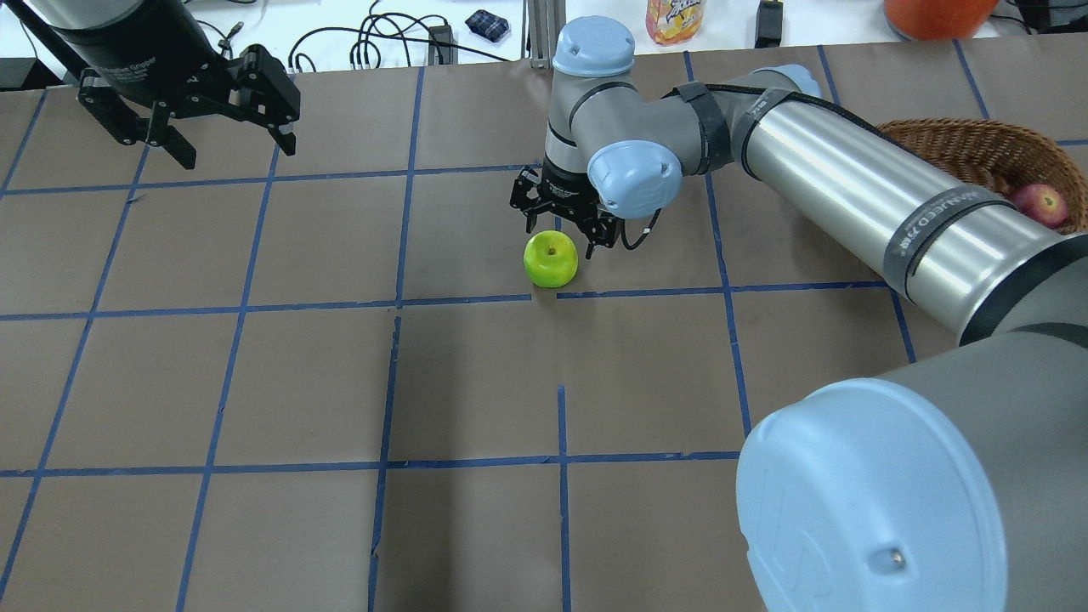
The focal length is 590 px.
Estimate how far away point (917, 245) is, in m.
0.357
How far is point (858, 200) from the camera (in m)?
0.403
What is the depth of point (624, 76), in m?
0.565
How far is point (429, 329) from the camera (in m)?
0.873
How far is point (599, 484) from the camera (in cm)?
77.2
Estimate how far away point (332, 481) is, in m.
0.793
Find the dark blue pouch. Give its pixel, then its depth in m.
(492, 27), 1.210 m
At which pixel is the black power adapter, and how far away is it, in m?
(443, 43), 1.179 m
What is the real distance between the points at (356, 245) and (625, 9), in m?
0.752
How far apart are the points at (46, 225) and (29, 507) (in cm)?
47.1
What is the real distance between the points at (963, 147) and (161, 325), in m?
1.253
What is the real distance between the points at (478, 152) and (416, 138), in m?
0.117
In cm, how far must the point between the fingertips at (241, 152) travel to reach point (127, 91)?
12.7
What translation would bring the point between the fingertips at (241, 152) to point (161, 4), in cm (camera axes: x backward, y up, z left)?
15.5, 5.5, -2.8
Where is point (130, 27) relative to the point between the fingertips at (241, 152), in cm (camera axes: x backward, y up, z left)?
16.4, 3.6, -1.5
